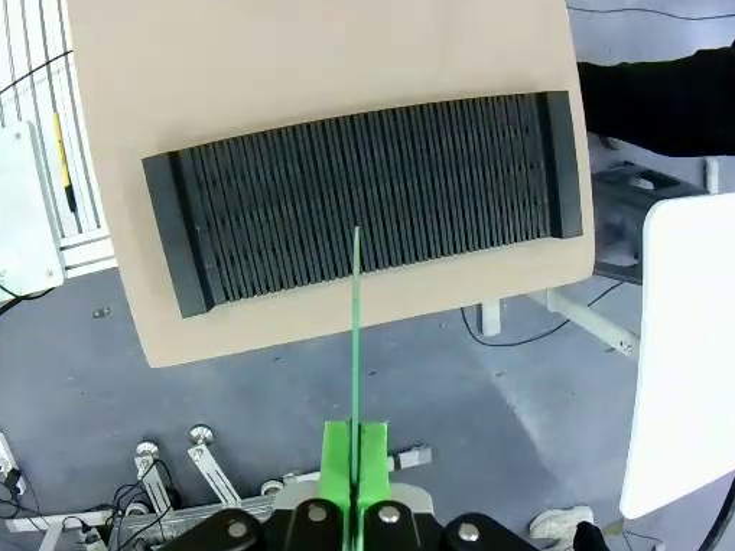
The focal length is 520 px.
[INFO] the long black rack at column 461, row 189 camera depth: 0.58 m.
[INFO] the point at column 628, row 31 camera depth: 1.48 m.
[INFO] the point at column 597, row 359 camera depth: 1.80 m.
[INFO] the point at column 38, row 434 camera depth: 1.46 m.
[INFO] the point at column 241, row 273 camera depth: 0.56 m.
